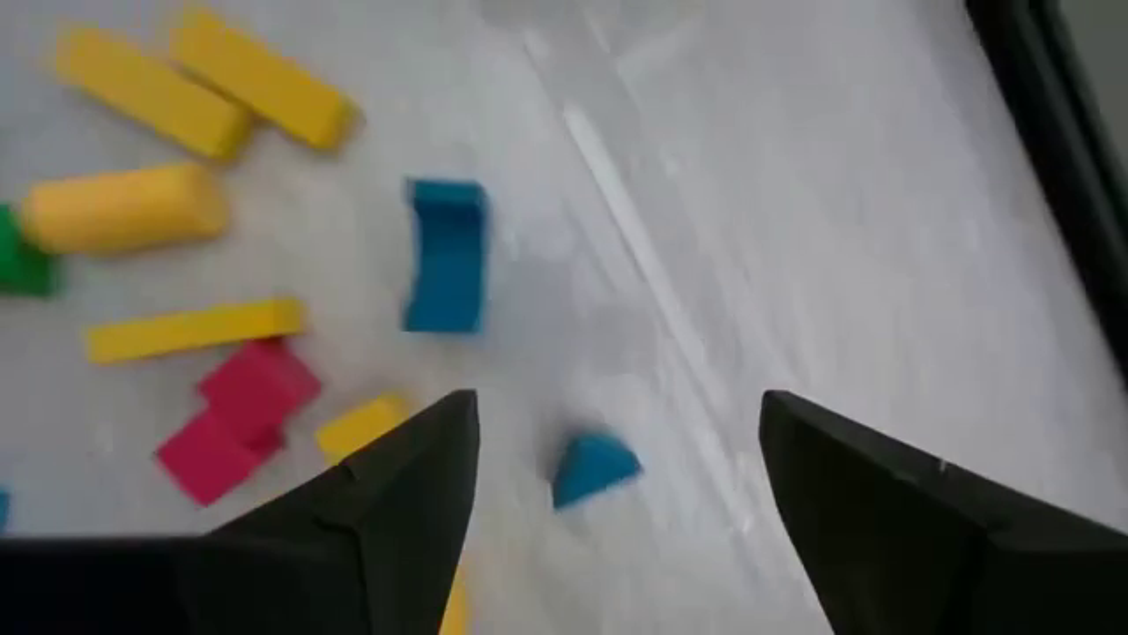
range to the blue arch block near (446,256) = 9.7 in.
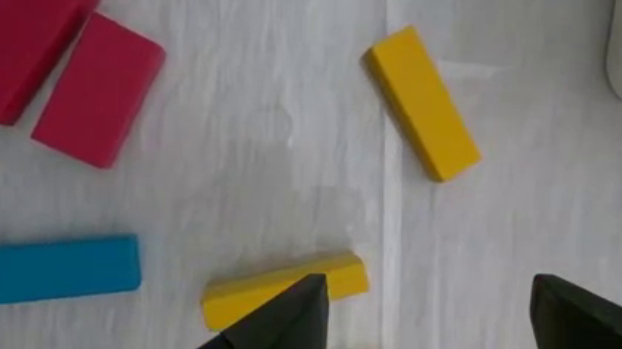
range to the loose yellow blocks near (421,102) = 9.4 in.
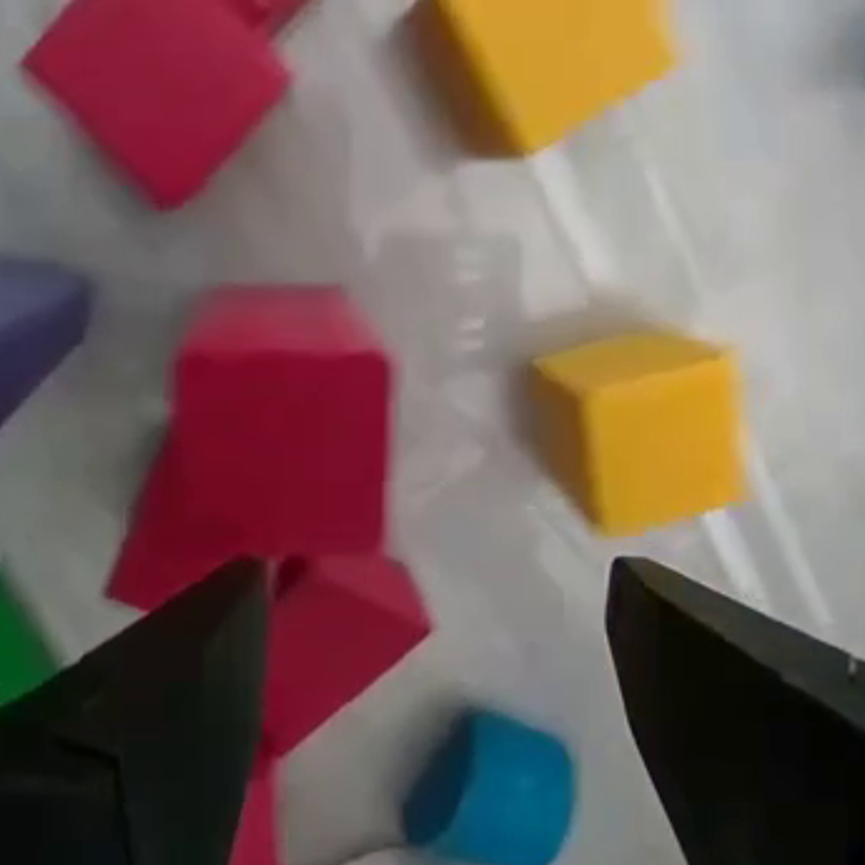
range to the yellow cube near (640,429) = 5.9 in.
